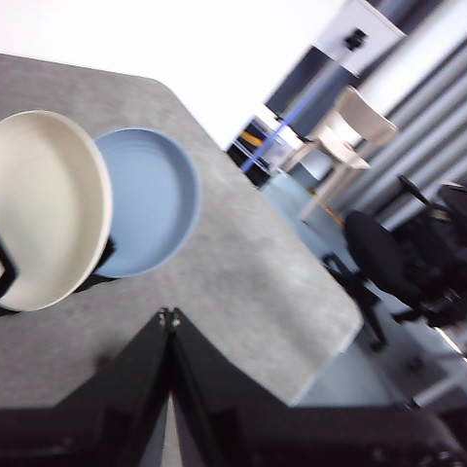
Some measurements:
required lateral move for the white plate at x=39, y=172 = left
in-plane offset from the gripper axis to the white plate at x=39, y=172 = left: 14 cm, down: 3 cm
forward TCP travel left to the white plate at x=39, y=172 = 35 cm
